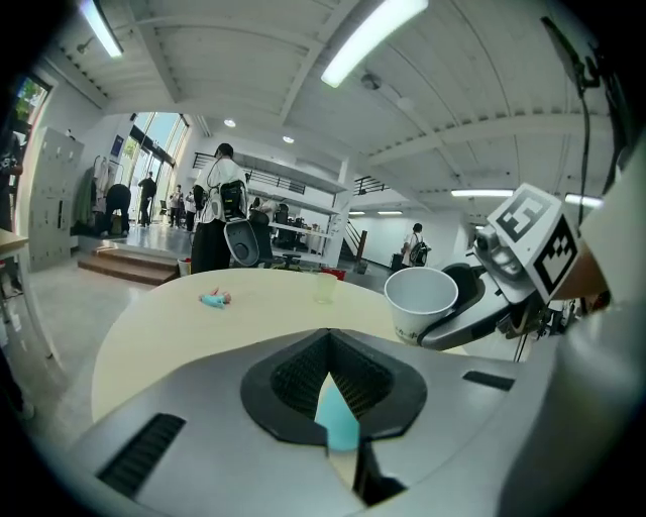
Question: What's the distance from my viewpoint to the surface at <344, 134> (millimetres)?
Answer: 2304 mm

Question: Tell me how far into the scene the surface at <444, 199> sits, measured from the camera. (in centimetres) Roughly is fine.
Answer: 340 cm

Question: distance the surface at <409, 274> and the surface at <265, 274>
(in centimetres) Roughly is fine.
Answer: 68 cm

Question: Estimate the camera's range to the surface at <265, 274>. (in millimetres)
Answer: 719 mm

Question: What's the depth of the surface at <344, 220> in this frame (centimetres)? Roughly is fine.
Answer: 257 cm

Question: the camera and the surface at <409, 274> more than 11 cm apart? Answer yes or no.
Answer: yes

